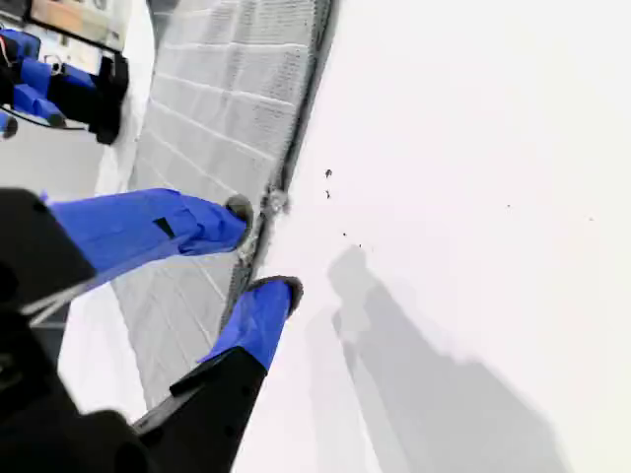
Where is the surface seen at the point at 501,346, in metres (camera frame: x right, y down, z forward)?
(0.039, 0.024, 0.096)

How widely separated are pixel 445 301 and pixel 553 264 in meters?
0.03

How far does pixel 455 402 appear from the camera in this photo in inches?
4.05

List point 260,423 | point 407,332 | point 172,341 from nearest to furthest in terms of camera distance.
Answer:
point 407,332, point 260,423, point 172,341

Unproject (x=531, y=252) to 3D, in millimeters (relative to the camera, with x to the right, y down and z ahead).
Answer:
(45, 4, 94)

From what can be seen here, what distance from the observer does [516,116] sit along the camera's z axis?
0.338 feet

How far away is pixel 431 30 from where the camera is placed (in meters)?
0.13

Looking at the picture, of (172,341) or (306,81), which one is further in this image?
(172,341)

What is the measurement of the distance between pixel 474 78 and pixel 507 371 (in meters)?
0.07

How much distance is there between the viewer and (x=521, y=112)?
102mm

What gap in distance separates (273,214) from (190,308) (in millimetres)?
84

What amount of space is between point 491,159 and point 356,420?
79 millimetres

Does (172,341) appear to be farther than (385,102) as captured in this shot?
Yes

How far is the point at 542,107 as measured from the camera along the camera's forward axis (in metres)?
0.10

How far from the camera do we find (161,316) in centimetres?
27.2

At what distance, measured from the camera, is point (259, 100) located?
207 mm

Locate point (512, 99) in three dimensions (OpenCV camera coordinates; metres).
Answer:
(0.045, -0.032, 0.104)

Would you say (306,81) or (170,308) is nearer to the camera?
(306,81)

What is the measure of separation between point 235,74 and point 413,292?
0.17 metres

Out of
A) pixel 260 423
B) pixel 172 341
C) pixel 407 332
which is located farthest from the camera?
pixel 172 341

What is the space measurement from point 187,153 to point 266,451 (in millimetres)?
192

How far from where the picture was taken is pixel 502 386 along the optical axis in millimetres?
95

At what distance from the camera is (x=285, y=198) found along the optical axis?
0.585ft
